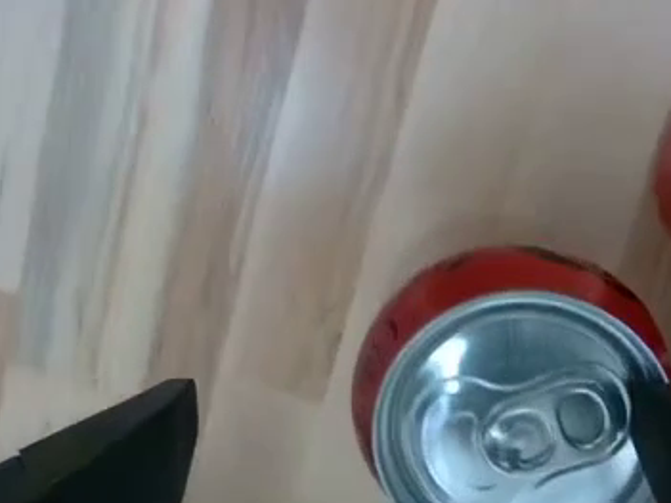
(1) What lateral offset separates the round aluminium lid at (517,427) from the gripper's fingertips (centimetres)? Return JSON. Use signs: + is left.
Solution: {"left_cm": -2.1}
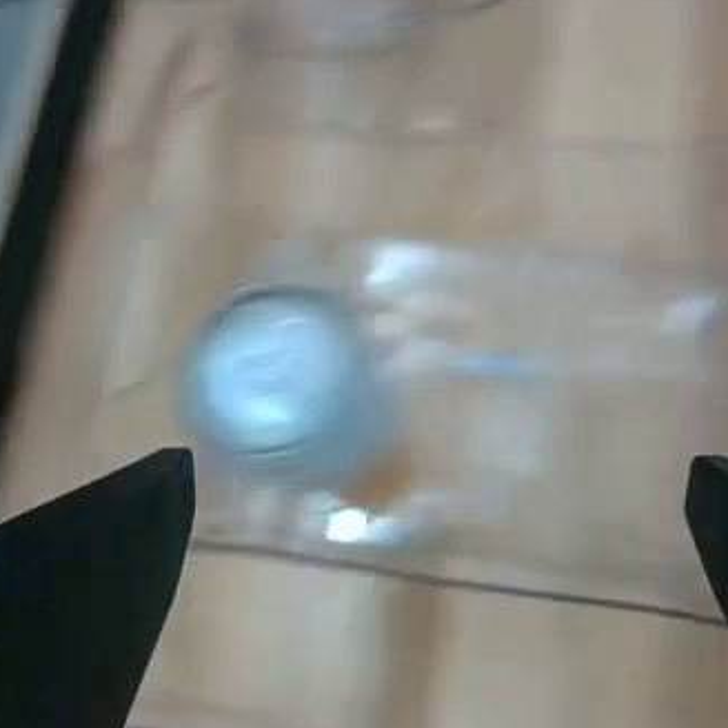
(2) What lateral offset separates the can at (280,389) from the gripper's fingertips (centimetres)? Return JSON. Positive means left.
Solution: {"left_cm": 3.8}
